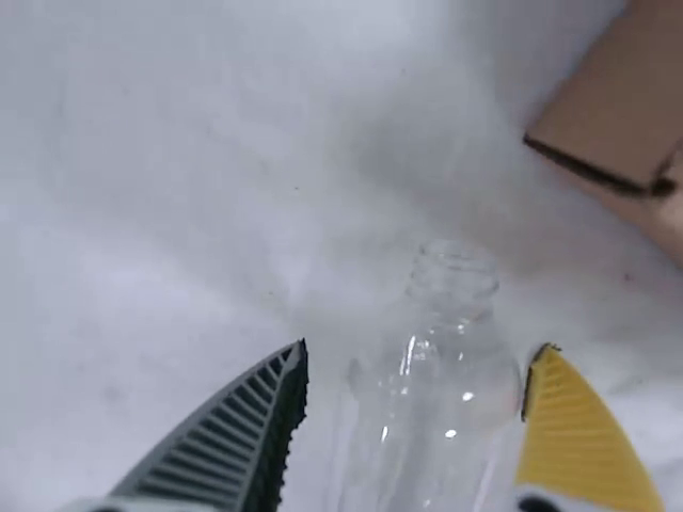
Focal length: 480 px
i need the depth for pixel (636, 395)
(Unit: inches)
6.0 in
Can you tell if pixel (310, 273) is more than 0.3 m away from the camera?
nope
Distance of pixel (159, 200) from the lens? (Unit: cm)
12.7 cm
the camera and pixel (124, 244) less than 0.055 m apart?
nope
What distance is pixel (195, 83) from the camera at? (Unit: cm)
11.5 cm
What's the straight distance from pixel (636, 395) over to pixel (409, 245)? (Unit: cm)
9.1 cm
